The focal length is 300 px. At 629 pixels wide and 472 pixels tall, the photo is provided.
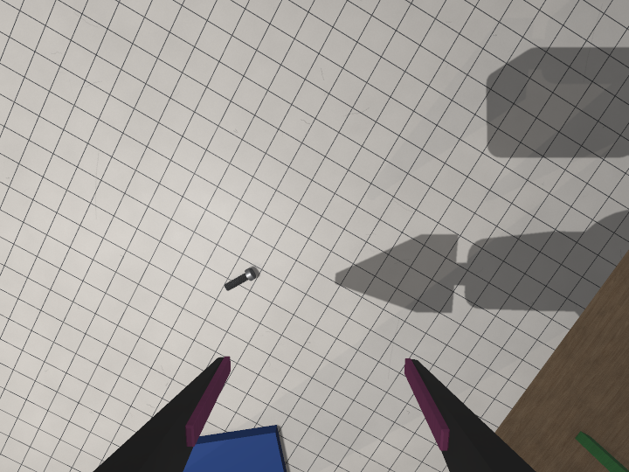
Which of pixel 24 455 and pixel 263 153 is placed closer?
pixel 263 153

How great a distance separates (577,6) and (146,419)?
434 mm

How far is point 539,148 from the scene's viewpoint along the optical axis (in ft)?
0.697

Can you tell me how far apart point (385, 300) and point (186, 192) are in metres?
0.168

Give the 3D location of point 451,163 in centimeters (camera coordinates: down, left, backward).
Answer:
(-5.1, -9.7, -21.5)

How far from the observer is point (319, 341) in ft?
0.768

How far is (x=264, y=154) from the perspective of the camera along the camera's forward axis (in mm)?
216

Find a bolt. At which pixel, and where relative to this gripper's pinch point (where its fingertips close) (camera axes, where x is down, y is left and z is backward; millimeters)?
(241, 279), offset (-19, 54, -101)

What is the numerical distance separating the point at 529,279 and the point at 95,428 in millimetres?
362

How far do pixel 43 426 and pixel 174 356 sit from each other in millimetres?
128

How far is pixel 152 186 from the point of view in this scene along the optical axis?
220 mm

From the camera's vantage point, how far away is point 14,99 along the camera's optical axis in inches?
8.39

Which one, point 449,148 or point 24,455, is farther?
point 24,455

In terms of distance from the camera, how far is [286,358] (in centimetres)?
23.7

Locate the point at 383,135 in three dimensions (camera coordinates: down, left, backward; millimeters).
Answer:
(-70, -48, -213)

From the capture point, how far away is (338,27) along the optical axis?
20.4 cm

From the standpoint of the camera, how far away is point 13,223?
225 millimetres

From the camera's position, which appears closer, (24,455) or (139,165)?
(139,165)
